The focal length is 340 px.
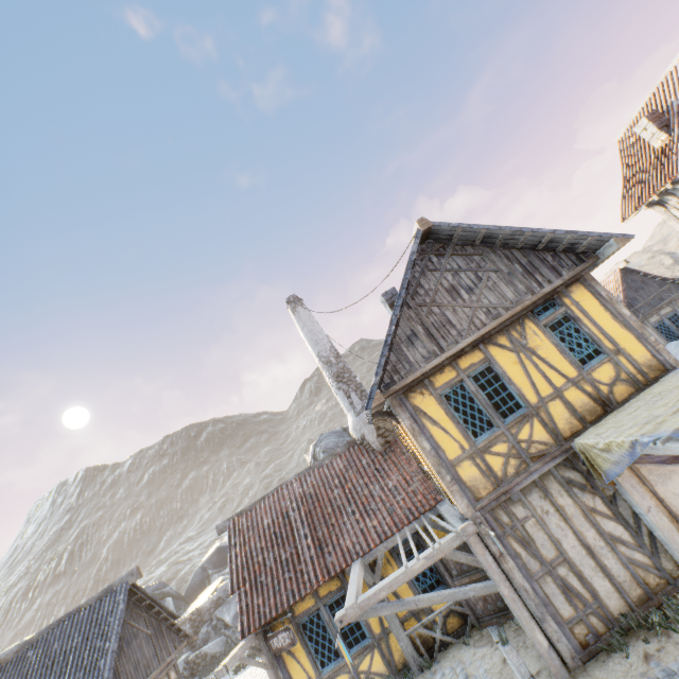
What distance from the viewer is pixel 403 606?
676 centimetres

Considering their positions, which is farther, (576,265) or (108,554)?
(108,554)

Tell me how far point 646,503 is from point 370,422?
22.1 feet

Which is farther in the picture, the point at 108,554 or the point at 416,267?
the point at 108,554

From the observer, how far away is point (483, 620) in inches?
342

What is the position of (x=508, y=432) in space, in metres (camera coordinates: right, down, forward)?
(3.71, 2.03, 7.44)

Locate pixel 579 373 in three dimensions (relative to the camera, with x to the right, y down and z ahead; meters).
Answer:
(5.44, 0.78, 7.69)

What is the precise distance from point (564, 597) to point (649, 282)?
63.6 feet

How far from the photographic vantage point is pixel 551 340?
7.95 m

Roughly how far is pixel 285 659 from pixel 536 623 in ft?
22.0

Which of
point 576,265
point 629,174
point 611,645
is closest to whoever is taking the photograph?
point 611,645

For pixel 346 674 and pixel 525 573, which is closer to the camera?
pixel 525 573

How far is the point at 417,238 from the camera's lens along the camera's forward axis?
8.07 meters

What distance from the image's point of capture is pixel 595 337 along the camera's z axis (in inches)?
309

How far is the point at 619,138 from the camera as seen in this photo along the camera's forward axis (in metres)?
14.0

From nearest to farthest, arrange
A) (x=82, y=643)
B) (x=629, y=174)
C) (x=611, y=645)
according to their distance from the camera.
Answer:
(x=611, y=645) < (x=82, y=643) < (x=629, y=174)

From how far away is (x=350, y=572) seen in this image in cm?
937

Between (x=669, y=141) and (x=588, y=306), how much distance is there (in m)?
8.20

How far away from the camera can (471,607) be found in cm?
885

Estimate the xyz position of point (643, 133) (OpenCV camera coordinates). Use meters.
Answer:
(10.57, -7.18, 11.80)

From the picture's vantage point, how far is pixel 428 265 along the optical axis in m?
8.57

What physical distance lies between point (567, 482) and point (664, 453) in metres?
2.34

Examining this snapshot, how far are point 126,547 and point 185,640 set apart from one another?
86.5 metres
